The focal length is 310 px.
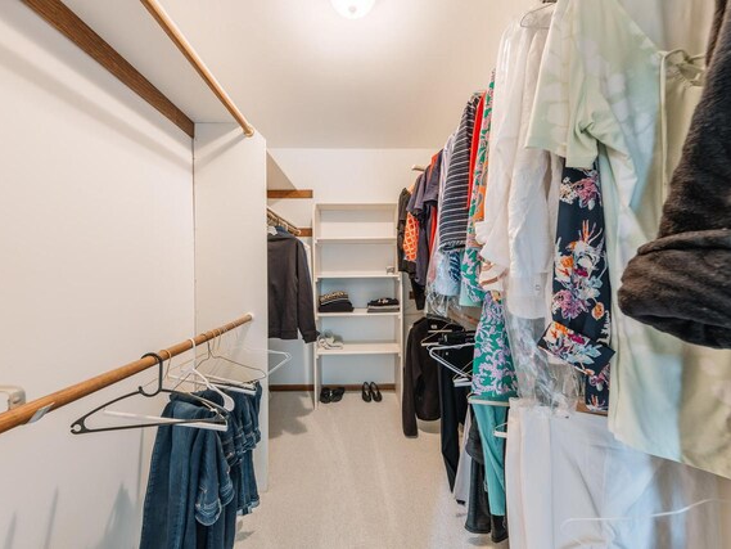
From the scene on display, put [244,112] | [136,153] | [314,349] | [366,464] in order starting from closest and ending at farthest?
[136,153], [366,464], [244,112], [314,349]

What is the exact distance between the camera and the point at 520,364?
0.87 metres

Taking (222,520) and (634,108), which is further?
(222,520)

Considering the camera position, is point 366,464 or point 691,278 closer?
point 691,278

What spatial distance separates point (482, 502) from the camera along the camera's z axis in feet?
4.02

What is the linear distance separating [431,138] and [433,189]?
1297 mm

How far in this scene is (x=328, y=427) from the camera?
2214 mm

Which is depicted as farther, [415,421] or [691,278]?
[415,421]

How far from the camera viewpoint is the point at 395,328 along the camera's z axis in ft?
9.29

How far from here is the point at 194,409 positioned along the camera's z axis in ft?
2.85

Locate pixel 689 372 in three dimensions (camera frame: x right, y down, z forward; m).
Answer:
(0.56, 0.17, 0.54)

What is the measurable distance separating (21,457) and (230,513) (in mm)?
568

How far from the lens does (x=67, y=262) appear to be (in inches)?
33.5

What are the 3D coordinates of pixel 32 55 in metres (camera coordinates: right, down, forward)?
(-0.81, -0.53, 0.76)

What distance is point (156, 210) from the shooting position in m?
1.22

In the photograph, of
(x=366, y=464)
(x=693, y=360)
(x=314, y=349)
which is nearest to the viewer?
(x=693, y=360)

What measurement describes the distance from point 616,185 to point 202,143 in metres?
1.61

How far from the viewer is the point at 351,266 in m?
2.85

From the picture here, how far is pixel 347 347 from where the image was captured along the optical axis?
2.65 m

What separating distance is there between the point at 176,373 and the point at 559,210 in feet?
5.11

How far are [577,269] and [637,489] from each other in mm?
476

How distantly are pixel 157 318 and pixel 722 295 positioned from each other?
1.49 metres

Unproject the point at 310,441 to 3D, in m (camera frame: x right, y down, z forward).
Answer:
(-0.36, 1.10, 2.05)
